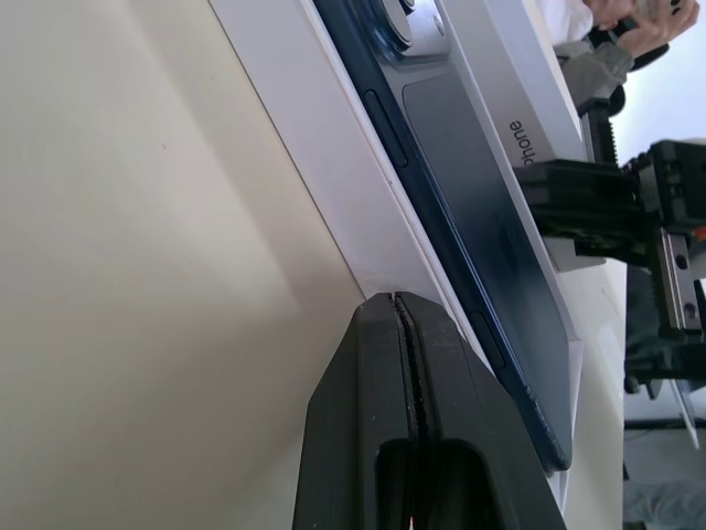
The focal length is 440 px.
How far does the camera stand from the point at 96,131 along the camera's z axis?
73 mm

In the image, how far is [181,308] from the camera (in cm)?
7.6

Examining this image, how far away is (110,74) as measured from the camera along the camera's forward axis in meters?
0.078

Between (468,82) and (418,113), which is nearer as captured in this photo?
(418,113)

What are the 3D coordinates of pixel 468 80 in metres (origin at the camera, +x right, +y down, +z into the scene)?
(0.042, -0.069, 0.158)

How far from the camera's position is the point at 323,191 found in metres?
0.102

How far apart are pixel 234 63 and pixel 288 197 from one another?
33mm

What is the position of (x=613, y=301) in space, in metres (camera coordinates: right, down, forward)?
(0.227, 0.030, 0.377)

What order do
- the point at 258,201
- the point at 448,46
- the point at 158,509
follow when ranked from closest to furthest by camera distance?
the point at 158,509, the point at 258,201, the point at 448,46

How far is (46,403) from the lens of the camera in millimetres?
60

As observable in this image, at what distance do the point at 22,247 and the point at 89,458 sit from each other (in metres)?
0.032

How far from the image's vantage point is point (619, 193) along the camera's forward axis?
19.6 centimetres

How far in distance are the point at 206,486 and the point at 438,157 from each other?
8.4 centimetres

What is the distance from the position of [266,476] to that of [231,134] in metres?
0.068

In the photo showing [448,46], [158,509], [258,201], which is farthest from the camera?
[448,46]

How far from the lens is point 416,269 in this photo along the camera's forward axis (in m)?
0.100

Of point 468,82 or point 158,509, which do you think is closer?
point 158,509

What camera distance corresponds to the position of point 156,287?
0.241 feet

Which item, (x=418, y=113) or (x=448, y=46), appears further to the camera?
(x=448, y=46)

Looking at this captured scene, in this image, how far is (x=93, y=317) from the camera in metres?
0.065

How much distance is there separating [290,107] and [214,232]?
3.6 cm

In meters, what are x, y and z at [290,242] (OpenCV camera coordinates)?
(-0.014, -0.006, 0.096)
